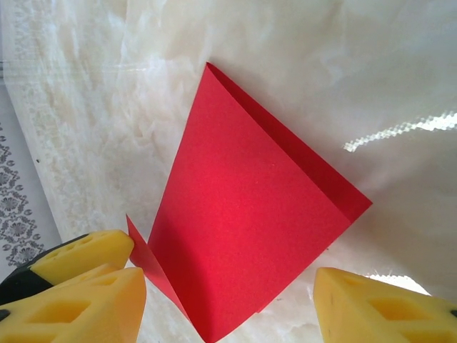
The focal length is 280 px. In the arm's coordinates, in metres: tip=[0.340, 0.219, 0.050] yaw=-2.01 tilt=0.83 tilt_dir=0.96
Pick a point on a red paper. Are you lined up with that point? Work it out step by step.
Red paper: at (253, 206)
Going straight down, the gripper lands at: (295, 239)
Offset right in the image ≈ -0.024 m
Offset up in the image ≈ 0.008 m
Image right, in the arm's axes = (cos(yaw), sin(yaw)) = (cos(-2.01), sin(-2.01)) = (-0.425, -0.905)
Image up, in the arm's axes = (-sin(yaw), cos(yaw)) = (0.905, -0.425)
Move = offset right × image right + offset up × image up = -0.024 × (-0.425, -0.905) + 0.008 × (0.905, -0.425) = (0.017, 0.018) m
New position = tip + move = (0.340, 0.219) + (0.017, 0.018) = (0.357, 0.237) m
Distance to move = √(0.017² + 0.018²) = 0.025 m
Lined up (within 0.02 m)? 0.025 ≥ 0.02, so no
